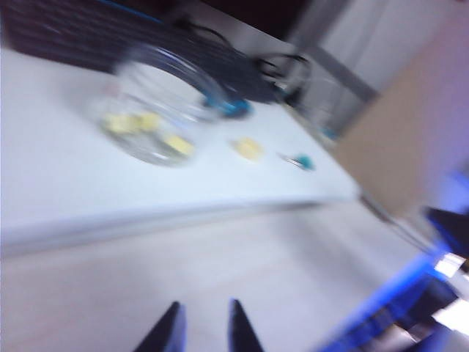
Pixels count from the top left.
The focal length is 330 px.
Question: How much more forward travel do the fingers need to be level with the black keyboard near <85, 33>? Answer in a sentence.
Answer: The forward distance from the fingertips along the approach axis to the black keyboard near <85, 33> is 12.7 in.

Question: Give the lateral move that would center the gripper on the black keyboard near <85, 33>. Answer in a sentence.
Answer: The left/right displacement of the black keyboard near <85, 33> relative to the tool tip is 6.3 in left.

